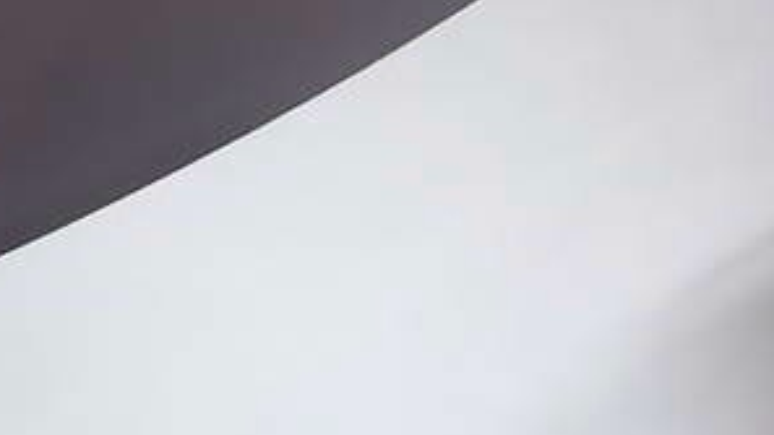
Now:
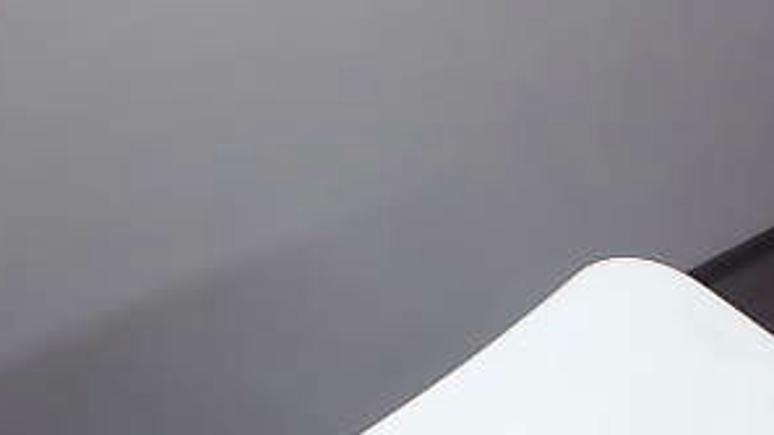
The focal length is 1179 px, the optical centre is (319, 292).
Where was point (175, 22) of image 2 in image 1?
out of view
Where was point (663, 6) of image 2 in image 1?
out of view
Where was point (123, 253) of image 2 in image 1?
out of view
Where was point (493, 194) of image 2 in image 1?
out of view
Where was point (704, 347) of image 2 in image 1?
out of view
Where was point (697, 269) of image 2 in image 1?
out of view
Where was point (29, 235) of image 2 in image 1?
out of view
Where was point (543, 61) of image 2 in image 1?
out of view
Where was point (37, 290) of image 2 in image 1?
out of view
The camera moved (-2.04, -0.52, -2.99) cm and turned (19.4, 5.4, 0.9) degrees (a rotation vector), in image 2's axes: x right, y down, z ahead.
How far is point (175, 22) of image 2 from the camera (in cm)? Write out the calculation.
In image 1: out of view, so can't triangulate
Estimated depth ~ 81.3 cm
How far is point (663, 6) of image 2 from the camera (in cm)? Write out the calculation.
In image 1: out of view, so can't triangulate
Estimated depth ~ 120.4 cm
